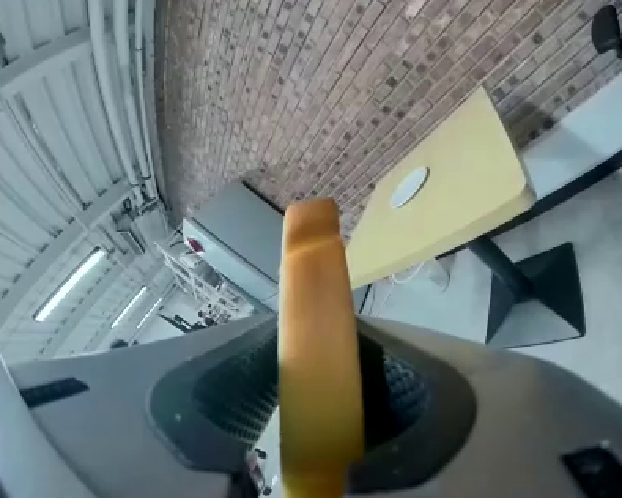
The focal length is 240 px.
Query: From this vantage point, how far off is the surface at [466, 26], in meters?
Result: 0.552 meters
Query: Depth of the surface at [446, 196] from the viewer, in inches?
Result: 18.6 inches
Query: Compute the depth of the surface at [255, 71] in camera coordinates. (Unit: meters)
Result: 1.120 meters
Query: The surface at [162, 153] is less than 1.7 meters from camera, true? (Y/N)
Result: N
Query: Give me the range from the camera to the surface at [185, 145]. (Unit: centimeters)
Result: 207.5 centimeters
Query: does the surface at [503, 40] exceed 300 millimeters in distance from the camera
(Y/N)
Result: Y
